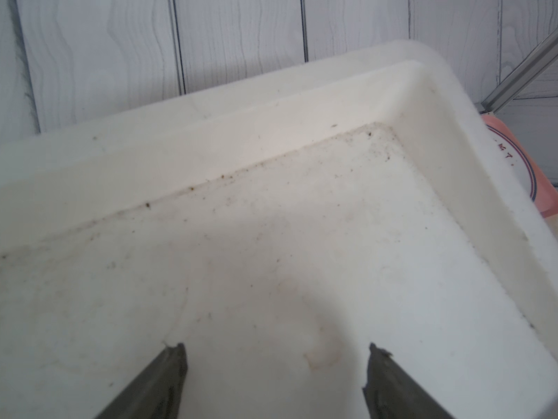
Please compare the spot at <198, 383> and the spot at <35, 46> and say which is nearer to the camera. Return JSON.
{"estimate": "spot at <198, 383>"}
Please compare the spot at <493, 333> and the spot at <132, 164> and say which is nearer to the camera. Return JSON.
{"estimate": "spot at <132, 164>"}
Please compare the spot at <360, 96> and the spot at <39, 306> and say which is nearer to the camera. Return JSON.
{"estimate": "spot at <39, 306>"}
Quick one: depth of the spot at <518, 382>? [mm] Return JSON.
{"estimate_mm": 114}
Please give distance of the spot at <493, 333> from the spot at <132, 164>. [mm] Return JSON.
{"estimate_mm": 188}
